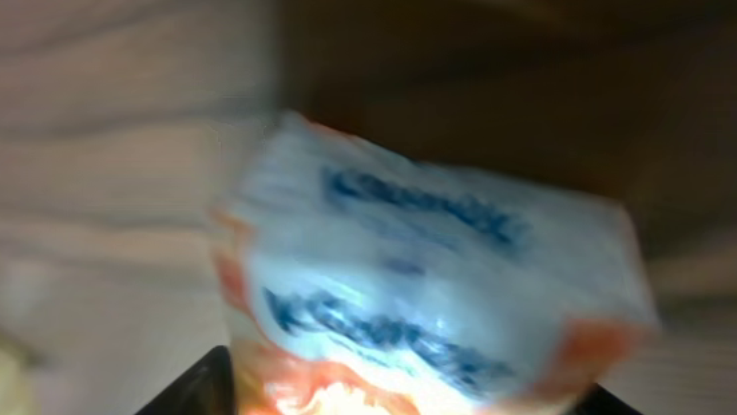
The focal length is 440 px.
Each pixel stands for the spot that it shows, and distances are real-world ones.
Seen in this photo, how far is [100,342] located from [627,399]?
17.1 centimetres

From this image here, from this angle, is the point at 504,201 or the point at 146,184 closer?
the point at 504,201

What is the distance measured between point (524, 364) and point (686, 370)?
5.4 centimetres

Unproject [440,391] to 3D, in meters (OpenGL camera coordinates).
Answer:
(0.011, -0.027, -0.063)

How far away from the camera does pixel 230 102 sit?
7.2cm

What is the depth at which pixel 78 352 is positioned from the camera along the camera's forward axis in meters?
0.172

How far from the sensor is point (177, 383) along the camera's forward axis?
0.072 m

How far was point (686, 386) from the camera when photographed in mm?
92

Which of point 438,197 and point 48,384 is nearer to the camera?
point 438,197

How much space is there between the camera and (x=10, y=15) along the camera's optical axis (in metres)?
0.071

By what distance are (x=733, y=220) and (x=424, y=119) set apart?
0.048m

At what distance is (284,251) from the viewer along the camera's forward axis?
6.4 centimetres

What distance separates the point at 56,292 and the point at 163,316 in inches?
1.63

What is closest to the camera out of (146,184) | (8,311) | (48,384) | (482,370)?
(482,370)

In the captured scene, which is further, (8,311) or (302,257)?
(8,311)

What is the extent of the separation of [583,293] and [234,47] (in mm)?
62

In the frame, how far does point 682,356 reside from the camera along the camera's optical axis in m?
0.087

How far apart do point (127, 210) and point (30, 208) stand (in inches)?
1.29

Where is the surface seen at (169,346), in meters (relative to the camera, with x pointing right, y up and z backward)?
(-0.068, -0.047, -0.144)

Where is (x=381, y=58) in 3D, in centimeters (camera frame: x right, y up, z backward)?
(0.2, 2.1, -6.1)

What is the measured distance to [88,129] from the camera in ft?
0.277

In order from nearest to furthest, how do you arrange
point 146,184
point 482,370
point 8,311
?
point 482,370, point 146,184, point 8,311

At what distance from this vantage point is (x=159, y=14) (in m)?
0.064
